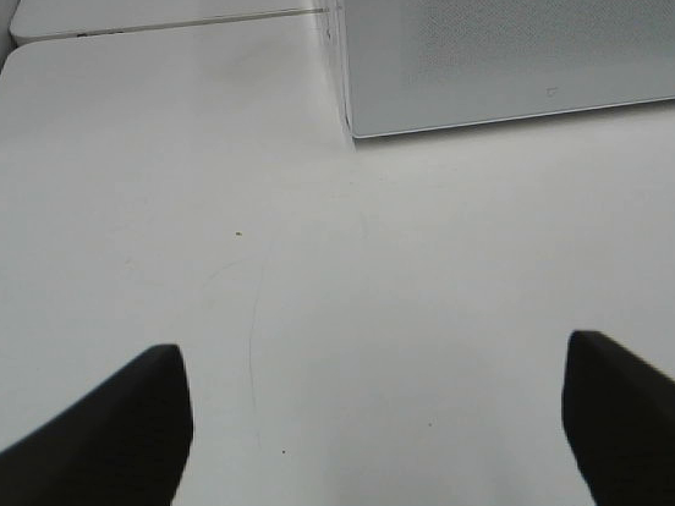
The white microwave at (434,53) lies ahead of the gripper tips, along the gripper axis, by 39.7 centimeters.
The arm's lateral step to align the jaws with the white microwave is 5.1 centimeters right.
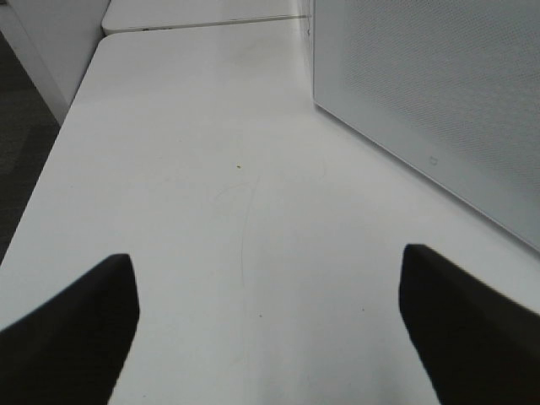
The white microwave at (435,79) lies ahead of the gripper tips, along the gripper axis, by 23.9 centimeters.
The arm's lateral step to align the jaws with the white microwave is 13.7 centimeters right.
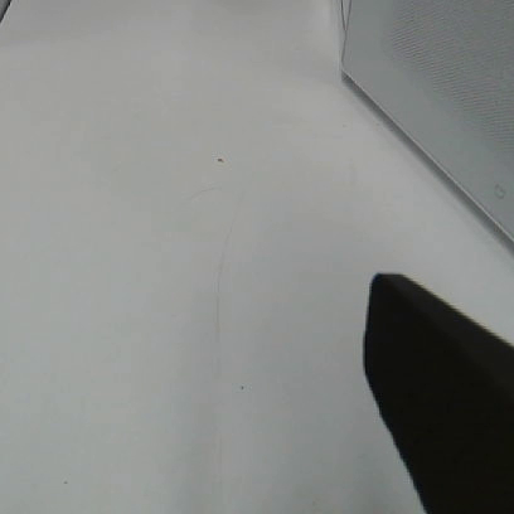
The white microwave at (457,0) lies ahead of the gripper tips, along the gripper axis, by 28.2 centimeters.
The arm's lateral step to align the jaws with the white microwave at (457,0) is 17.5 centimeters right.
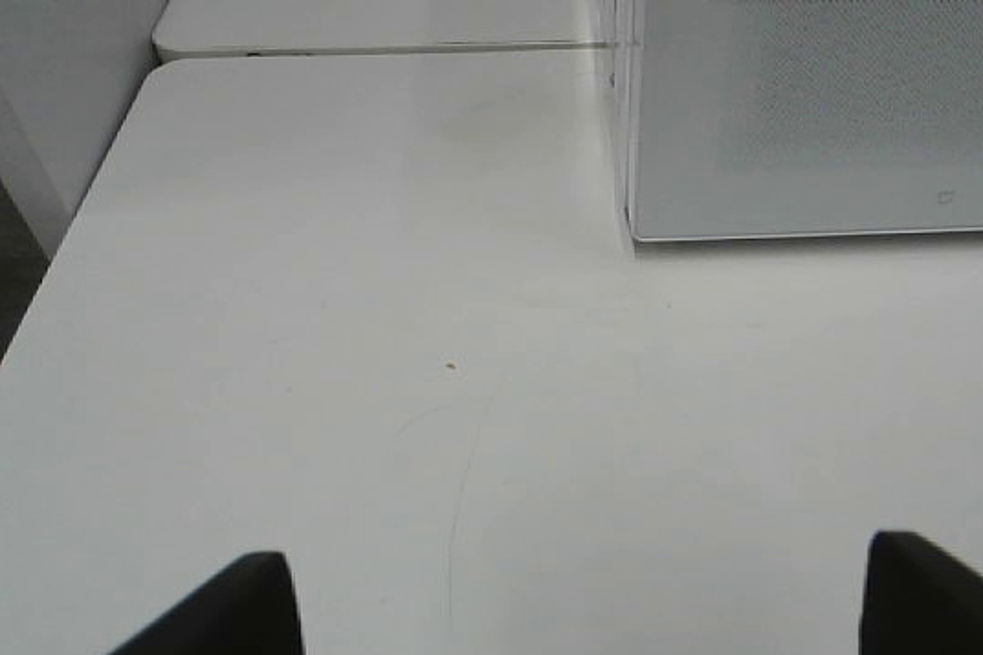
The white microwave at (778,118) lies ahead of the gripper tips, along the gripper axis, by 38.6 centimeters.
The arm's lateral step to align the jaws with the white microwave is 10.7 centimeters right.
